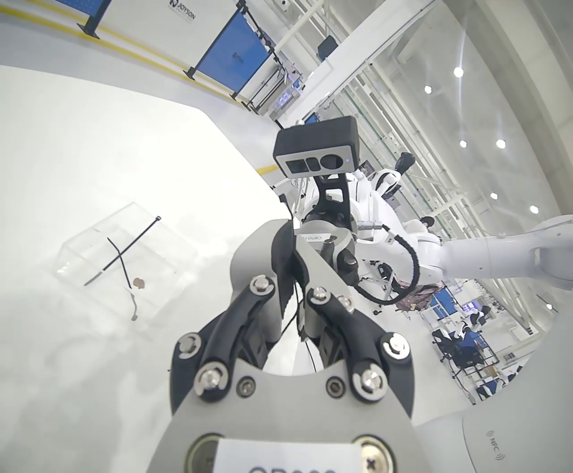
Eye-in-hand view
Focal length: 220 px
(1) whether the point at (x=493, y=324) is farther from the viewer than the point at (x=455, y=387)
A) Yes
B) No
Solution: A)
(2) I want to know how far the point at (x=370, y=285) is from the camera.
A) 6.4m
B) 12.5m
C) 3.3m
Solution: C)
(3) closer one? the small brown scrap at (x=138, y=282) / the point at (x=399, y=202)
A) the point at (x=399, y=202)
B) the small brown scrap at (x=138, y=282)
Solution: B)
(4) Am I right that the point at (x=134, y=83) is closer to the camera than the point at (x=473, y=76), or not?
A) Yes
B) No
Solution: A)
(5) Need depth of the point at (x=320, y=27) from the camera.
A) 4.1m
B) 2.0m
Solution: A)
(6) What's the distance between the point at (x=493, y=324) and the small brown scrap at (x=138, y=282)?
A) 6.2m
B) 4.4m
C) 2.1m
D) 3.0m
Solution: A)
